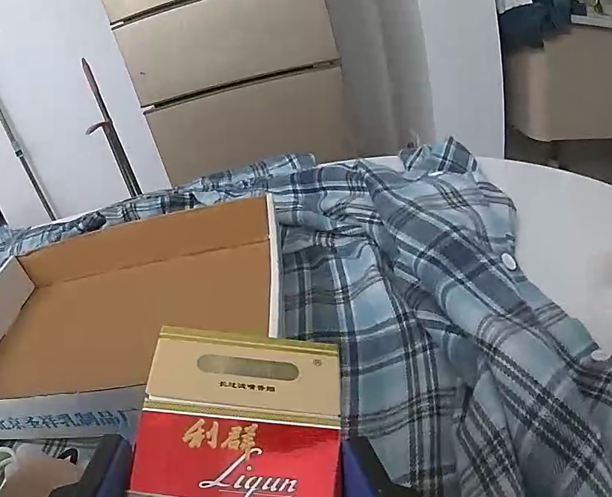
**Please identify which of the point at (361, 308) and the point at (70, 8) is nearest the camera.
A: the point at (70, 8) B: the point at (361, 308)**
B

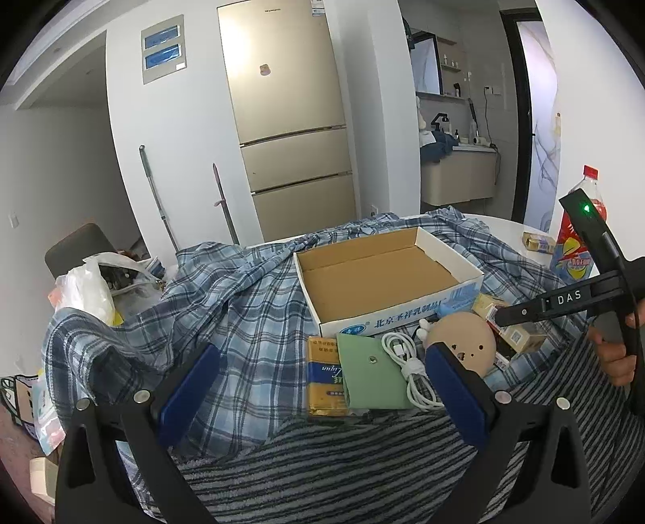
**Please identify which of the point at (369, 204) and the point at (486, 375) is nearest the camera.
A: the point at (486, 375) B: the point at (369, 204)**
A

